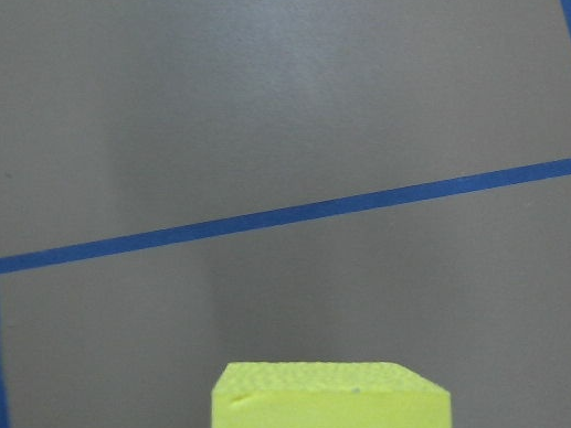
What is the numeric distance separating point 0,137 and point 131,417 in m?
0.200

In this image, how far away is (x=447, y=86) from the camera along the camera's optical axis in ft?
1.069

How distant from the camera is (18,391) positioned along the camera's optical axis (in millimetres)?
316

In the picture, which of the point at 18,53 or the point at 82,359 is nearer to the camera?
the point at 82,359

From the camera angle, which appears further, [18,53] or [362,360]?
[18,53]

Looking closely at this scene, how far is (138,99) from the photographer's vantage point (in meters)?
0.333

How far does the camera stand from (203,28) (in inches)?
13.27

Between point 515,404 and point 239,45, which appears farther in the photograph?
point 239,45

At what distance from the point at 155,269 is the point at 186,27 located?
0.533 feet

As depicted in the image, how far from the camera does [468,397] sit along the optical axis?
1.000ft

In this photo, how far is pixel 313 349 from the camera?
1.023 ft

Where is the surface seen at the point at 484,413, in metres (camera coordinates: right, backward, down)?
(0.116, -0.304, 0.117)

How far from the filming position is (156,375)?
1.030 feet

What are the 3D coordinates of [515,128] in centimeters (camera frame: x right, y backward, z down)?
(14.5, -32.1, -5.4)

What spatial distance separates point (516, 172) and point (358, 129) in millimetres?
102

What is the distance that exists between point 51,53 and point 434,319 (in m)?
0.304

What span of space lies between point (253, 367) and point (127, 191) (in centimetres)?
21.0

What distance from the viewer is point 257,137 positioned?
0.327 meters

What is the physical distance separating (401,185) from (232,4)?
165 mm

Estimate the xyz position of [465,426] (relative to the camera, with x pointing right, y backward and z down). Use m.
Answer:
(0.105, -0.303, 0.124)

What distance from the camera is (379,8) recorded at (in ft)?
1.094
